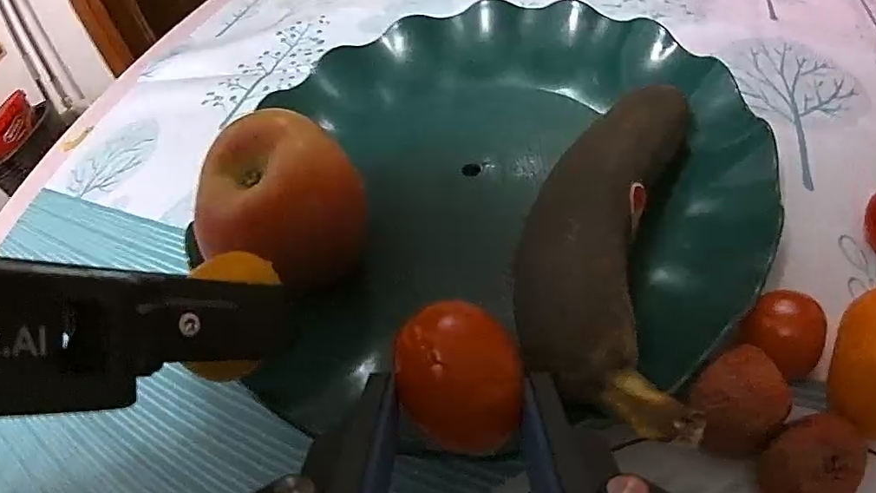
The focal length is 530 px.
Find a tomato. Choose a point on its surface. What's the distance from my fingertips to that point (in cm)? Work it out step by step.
Where the fingertips would meet: at (461, 396), depth ≈ 12.9 cm
Tomato: at (457, 367), depth ≈ 11.4 cm
Ahead = object depth - fingertip depth = 11.4 - 12.9 = -1.5 cm
Right of the fingertips ≈ -0.1 cm
Down from the fingertips ≈ -1.1 cm
Distance = sqrt(ahead^2 + right^2 + down^2) = sqrt((-1.5)^2 + (-0.1)^2 + (-1.1)^2) = 1.9 cm
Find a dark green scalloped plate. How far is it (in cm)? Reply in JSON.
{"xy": [453, 116], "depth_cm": 25.2}
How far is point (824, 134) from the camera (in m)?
0.206
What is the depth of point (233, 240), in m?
0.165
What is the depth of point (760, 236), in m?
0.154
